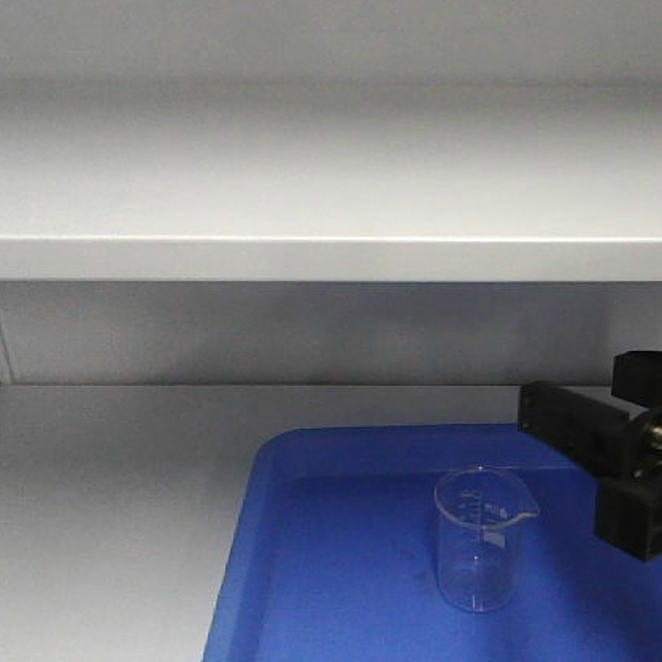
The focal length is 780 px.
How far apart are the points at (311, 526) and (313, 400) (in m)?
0.174
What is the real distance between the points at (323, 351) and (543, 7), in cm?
35.9
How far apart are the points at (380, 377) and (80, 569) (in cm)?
31.8
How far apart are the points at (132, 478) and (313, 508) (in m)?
0.155
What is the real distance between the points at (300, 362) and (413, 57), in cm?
29.8
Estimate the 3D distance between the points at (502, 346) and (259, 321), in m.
0.229
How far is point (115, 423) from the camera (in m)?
0.687
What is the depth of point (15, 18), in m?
0.612
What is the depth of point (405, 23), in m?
0.618
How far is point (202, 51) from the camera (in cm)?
62.8
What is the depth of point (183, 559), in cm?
53.9
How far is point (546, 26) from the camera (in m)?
0.620
